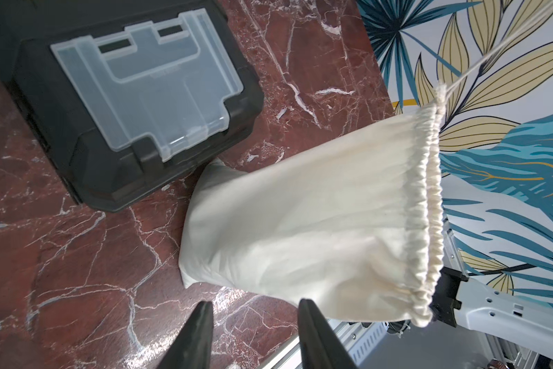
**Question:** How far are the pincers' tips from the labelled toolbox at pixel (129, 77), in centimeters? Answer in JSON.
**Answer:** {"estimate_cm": 18.4}

